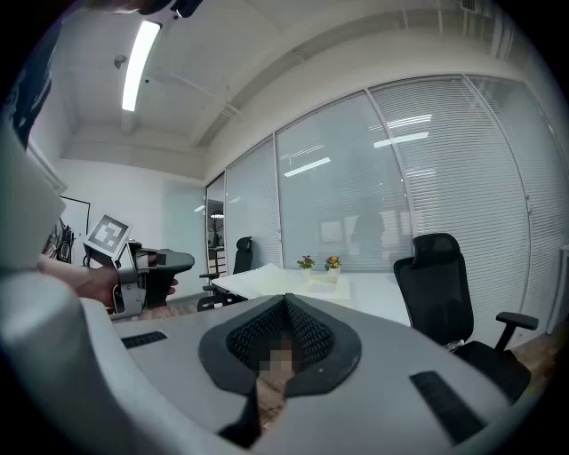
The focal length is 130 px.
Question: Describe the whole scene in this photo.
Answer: This is a wide fisheye view of an office room, taken from a gripper whose dark, textured jaws show at the bottom. A hand at the left holds another gripper-like device with a black and white square marker on it. Behind them are a white table, black office chairs and a partition with blinds, under a white ceiling with a bright strip light.

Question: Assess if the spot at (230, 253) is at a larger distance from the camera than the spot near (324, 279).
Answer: Yes.

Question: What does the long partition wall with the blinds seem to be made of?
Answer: It seems to be made of glass panels set in metal frames.

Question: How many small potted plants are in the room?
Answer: There are two small potted plants.

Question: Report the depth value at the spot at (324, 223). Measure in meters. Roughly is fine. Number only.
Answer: 1.1

